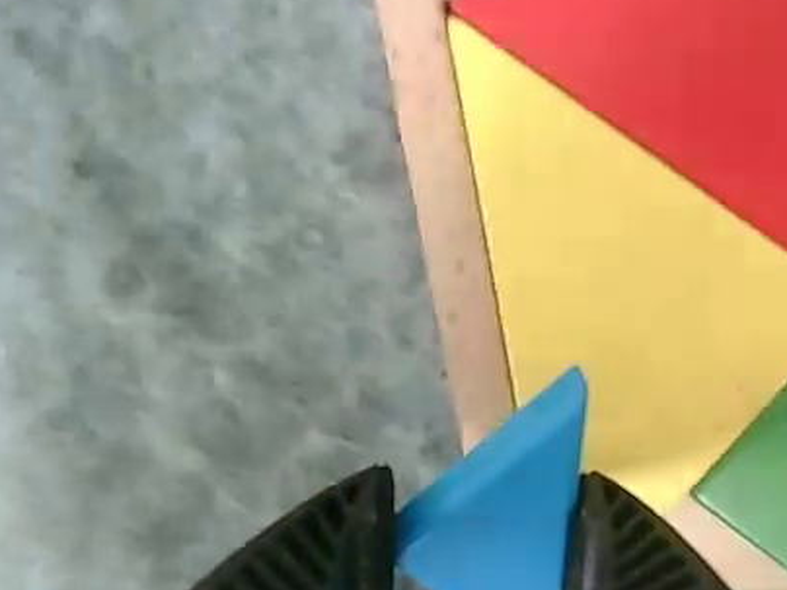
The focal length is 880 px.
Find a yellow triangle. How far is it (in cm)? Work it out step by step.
Position in the image: (630, 277)
Edge pixels: (508, 361), (655, 158)
Size in the image = √((655 - 508)² + (361 - 158)²) = 251 px
Actual size ≈ 4.1 cm
Depth = focal length · actual size / size in the image = 880 · 4.1 / 251 = 14.4 cm
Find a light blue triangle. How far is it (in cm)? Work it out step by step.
Position in the image: (484, 536)
Edge pixels: (407, 506), (569, 524)
Size in the image = √((569 - 407)² + (524 - 506)²) = 163 px
Actual size ≈ 2.2 cm
Depth = focal length · actual size / size in the image = 880 · 2.2 / 163 = 11.9 cm
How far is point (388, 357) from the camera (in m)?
0.17
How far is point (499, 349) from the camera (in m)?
0.15
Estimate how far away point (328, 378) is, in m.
0.18
